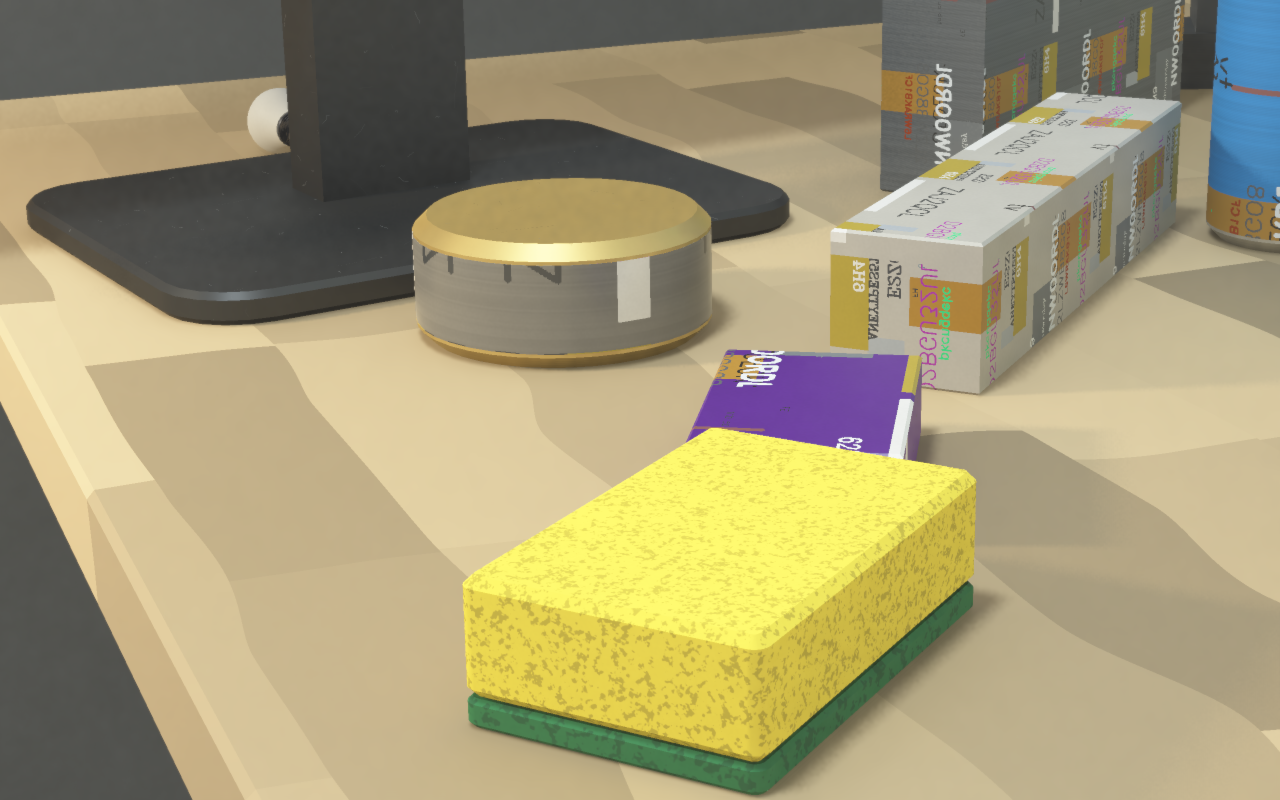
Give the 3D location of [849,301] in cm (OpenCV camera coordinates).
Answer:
(5.5, -2.6, 65.0)

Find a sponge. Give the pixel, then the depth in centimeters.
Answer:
[721, 606], 43.6 centimeters

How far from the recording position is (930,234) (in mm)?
638

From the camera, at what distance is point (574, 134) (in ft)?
2.983

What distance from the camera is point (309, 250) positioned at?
756mm

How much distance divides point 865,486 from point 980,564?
5.2 centimetres

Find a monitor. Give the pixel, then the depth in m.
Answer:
(352, 177), 0.819 m

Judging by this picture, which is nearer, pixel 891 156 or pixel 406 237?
pixel 406 237

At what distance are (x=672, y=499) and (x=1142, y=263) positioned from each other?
0.319 meters

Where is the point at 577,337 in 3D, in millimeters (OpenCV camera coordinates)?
(-17, -17, 664)

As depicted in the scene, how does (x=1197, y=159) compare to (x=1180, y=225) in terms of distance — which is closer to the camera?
(x=1180, y=225)

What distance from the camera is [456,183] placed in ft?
2.749

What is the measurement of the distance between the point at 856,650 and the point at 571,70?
0.658 meters

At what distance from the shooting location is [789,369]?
59.7 cm

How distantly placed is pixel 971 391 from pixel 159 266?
0.255m

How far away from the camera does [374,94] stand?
0.815 m

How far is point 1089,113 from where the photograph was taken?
2.554 feet

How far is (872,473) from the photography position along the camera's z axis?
19.65 inches

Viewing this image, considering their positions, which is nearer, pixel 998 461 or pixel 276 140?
pixel 998 461
